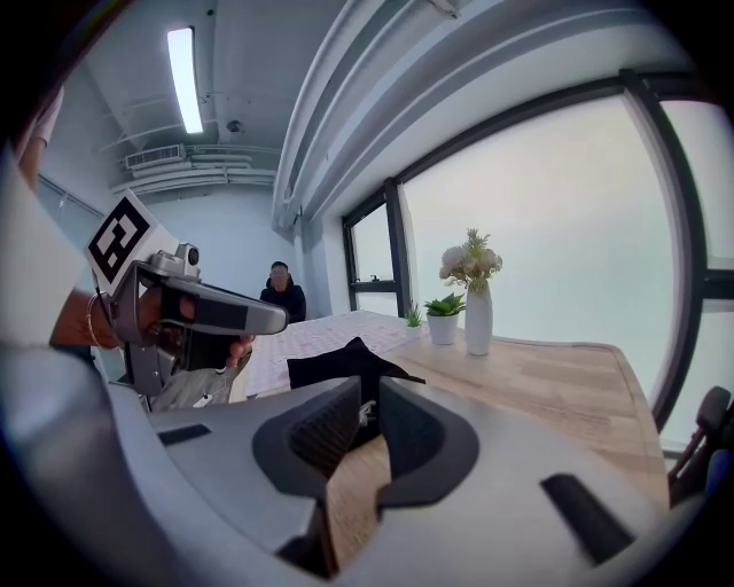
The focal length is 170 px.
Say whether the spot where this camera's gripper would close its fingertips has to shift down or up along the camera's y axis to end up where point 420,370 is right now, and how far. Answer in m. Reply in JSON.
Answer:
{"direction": "down", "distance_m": 0.135}

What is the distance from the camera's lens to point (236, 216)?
2.135 meters

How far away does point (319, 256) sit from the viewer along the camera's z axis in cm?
218.3

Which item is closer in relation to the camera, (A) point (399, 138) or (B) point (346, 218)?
(A) point (399, 138)

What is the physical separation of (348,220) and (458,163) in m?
1.392

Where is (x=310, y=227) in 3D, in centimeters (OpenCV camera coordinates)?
(-93.0, -99.3, 241.8)

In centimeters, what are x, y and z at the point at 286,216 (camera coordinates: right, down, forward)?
(-121.2, -109.3, 216.9)

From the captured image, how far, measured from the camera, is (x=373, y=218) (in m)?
1.658

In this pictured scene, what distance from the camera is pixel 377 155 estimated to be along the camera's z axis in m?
0.975

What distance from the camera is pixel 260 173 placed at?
2.026 m

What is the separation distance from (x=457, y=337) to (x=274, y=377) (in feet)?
1.927

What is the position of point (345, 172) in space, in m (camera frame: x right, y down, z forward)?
(-0.238, -1.085, 1.354)

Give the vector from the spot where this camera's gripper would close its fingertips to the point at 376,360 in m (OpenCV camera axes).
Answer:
(0.016, 0.088, 0.246)

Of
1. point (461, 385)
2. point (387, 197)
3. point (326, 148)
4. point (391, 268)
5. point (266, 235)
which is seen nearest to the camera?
point (461, 385)

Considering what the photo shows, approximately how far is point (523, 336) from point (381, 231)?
54.83 inches

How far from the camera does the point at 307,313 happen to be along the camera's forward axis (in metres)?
2.530

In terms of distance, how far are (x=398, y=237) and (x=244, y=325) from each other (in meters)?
1.316

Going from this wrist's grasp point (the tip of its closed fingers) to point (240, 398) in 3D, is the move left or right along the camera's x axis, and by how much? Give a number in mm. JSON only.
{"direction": "left", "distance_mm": 300}

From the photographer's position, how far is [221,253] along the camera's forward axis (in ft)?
6.707

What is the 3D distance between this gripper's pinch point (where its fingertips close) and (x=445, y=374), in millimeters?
339

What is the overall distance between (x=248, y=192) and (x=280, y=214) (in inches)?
34.50

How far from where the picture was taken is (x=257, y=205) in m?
2.295

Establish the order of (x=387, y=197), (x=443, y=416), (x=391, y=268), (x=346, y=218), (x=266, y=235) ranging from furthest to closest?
(x=266, y=235), (x=346, y=218), (x=391, y=268), (x=387, y=197), (x=443, y=416)

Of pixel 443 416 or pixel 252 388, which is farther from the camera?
pixel 252 388

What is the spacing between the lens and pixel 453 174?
0.928 m

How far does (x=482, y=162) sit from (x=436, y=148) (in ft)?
1.067
